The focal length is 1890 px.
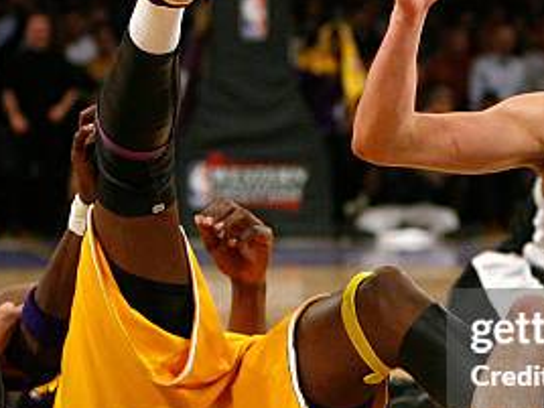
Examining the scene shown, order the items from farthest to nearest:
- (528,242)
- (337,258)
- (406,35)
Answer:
(337,258) > (528,242) > (406,35)

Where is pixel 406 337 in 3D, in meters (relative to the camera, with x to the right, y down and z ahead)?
(0.32, 0.32, 4.51)

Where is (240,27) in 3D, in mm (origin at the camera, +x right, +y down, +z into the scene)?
(-238, -1338, 14341)

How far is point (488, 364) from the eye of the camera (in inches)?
174

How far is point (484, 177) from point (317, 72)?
1.63m

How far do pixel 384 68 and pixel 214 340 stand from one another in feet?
2.88

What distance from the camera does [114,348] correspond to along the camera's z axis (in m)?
4.71

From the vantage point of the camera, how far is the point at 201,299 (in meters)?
4.83

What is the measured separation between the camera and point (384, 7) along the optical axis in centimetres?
1800

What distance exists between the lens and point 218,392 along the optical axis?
4.87m

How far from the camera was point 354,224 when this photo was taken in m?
15.3

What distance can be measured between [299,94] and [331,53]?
140 centimetres

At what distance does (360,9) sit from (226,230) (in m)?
13.0

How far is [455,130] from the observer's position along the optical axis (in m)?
4.64

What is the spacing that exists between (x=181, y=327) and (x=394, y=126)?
2.57 feet

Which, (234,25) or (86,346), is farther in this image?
(234,25)

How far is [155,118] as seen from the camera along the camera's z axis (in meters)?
4.69

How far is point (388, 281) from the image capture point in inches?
181

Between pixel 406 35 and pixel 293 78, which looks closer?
pixel 406 35

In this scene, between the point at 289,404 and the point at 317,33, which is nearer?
the point at 289,404

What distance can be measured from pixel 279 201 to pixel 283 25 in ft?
4.45

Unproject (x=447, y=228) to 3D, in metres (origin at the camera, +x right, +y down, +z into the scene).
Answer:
(1.39, 0.19, 14.93)

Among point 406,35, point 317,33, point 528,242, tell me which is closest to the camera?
point 406,35
